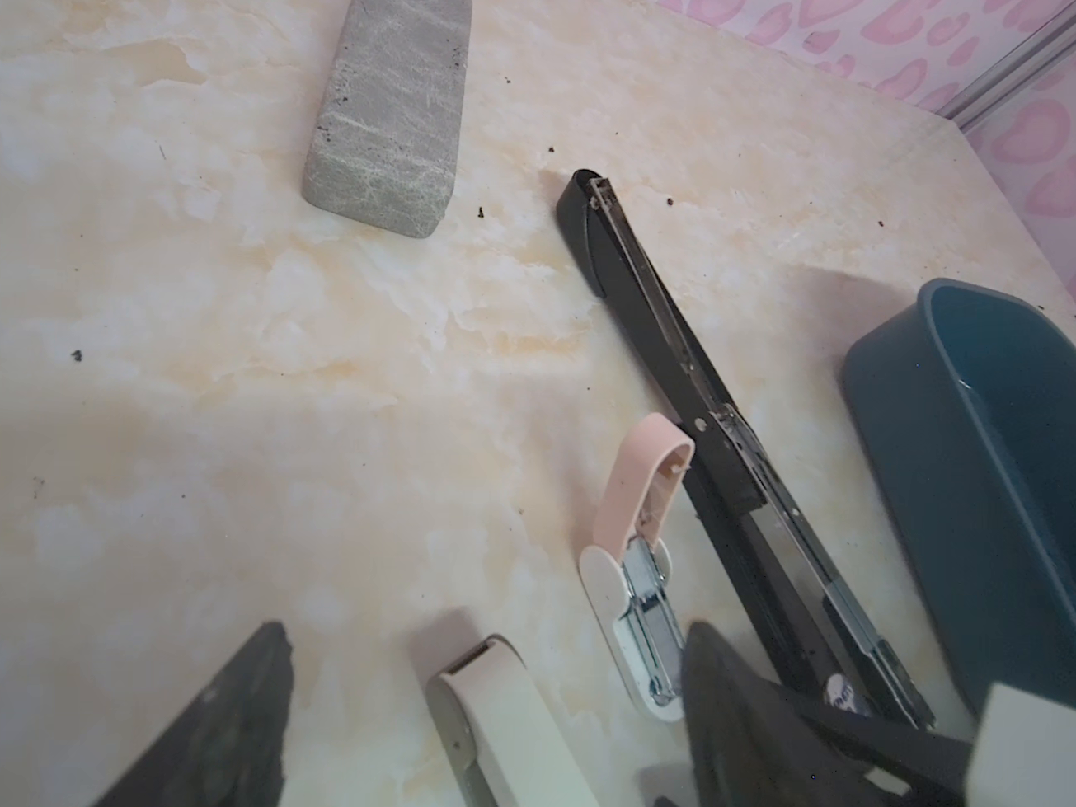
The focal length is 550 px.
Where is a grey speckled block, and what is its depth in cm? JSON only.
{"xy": [383, 147], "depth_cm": 24.8}
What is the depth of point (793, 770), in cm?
6.2
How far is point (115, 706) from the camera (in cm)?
15.8
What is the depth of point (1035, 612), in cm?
24.5
